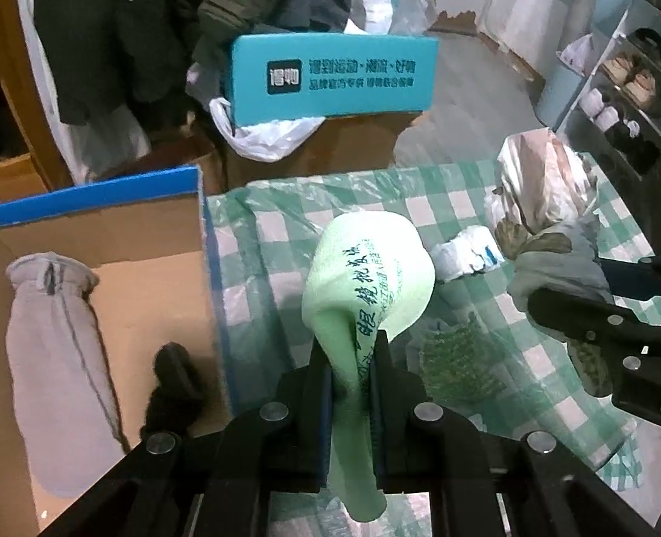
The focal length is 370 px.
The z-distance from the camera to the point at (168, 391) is 236 millimetres.
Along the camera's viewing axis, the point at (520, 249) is 162 millimetres out.
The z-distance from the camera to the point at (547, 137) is 158 millimetres.
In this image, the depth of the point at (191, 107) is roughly 804 millimetres.
